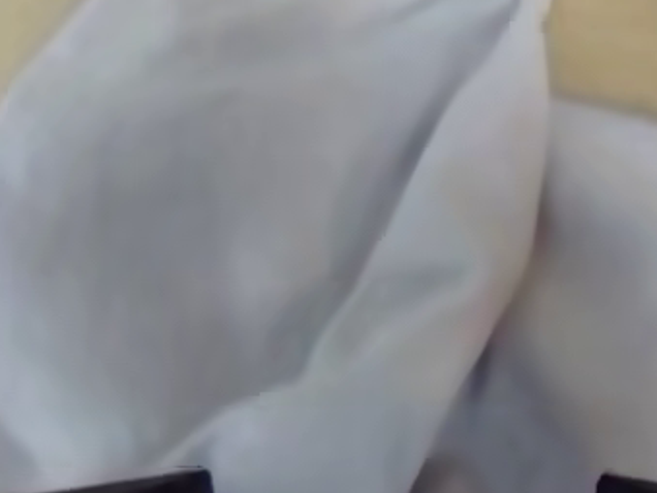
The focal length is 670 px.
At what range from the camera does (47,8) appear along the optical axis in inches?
9.15

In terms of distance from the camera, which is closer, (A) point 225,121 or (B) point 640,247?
(B) point 640,247

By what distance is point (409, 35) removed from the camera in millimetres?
203

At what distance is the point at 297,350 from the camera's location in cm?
14.4

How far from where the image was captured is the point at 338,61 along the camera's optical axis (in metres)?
0.192

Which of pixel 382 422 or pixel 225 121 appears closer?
pixel 382 422

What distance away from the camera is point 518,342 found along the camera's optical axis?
13.1 centimetres

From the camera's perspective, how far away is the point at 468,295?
0.400ft

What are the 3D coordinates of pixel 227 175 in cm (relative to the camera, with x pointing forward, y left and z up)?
(16.0, 2.4, 1.7)

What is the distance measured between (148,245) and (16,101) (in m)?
0.073

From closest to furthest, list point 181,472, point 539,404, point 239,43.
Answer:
point 181,472, point 539,404, point 239,43

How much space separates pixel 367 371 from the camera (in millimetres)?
116

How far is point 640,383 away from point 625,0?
0.164 metres

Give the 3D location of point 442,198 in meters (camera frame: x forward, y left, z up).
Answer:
(0.140, -0.024, 0.010)

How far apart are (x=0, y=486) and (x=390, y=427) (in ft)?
0.286

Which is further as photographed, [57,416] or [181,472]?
[57,416]

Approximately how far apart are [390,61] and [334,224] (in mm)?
63

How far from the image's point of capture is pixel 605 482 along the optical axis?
94 millimetres

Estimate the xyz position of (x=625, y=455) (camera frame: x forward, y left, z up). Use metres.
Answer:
(0.119, -0.059, -0.041)

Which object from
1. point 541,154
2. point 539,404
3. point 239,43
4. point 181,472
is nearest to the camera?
point 181,472

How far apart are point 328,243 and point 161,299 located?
1.58 inches

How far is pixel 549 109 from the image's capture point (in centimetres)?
17.1

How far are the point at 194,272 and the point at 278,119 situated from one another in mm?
46
